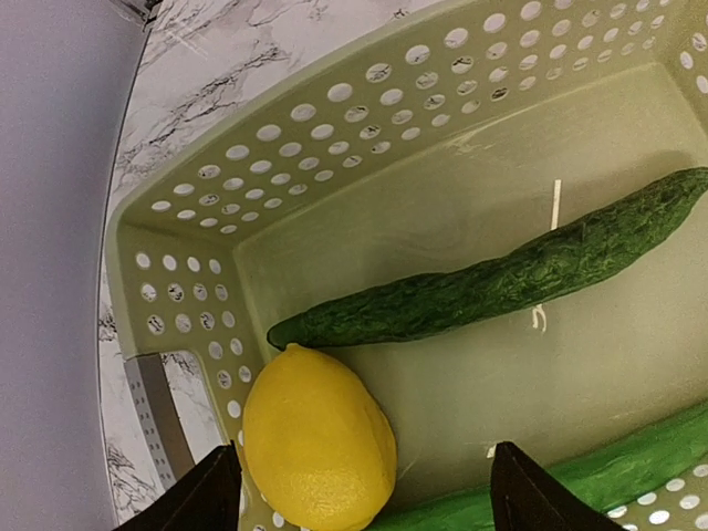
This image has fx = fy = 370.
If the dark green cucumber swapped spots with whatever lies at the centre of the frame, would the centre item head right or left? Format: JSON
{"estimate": "right"}
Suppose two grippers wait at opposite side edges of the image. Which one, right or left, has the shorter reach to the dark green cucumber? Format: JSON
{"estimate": "right"}
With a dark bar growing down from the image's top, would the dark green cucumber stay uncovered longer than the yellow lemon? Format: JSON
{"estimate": "no"}
